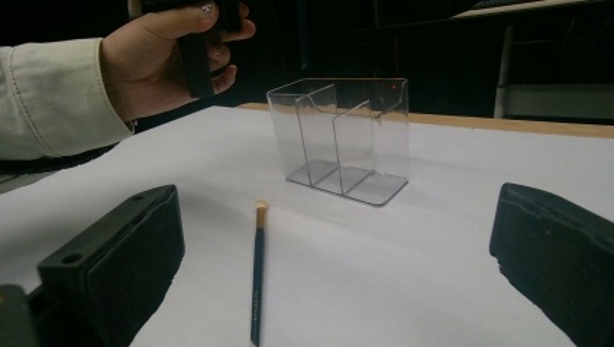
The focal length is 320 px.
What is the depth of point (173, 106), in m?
0.312
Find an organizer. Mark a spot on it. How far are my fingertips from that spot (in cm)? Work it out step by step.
Where the fingertips would meet: at (331, 191), depth ≈ 11.2 cm
Organizer: at (339, 117), depth ≈ 26.8 cm
Forward = object depth − fingertip depth = 26.8 − 11.2 = 15.6 cm
Right of the fingertips ≈ 1.9 cm
Down from the fingertips ≈ -5.4 cm
Straight-line distance = √(forward² + right² + down²) = √(15.6² + 1.9² + (-5.4)²) = 16.6 cm
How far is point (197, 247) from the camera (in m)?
0.273
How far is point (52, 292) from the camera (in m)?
0.052
